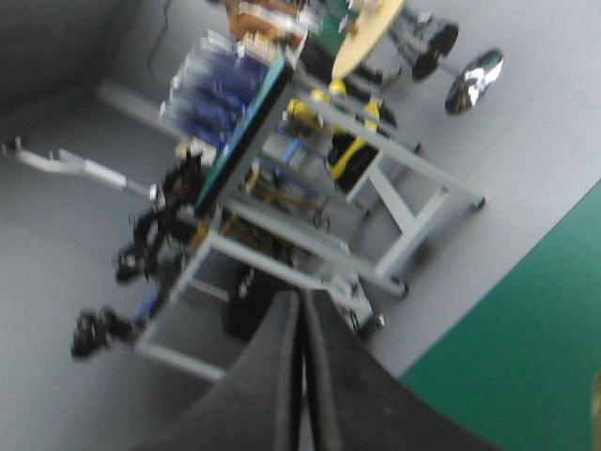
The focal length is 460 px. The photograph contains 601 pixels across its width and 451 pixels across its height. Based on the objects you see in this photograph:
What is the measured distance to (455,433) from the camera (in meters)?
0.061

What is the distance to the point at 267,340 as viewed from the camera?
0.090 metres

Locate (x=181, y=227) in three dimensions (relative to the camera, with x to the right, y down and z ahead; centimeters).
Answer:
(-38.5, 8.5, 154.9)

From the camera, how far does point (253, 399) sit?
0.232 feet

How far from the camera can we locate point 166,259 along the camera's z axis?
5.171 feet

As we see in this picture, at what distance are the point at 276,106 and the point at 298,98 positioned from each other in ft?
0.246

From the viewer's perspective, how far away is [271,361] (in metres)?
0.083

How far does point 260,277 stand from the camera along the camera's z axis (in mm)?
1538

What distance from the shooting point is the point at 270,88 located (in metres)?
1.473

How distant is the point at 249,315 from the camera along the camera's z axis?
152.8 centimetres

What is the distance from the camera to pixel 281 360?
0.274 ft

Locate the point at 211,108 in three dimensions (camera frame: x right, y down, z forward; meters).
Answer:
(-0.340, -0.374, 1.852)

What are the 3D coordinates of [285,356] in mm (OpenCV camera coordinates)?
(-2, 28, 85)

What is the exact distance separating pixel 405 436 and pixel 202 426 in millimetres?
27
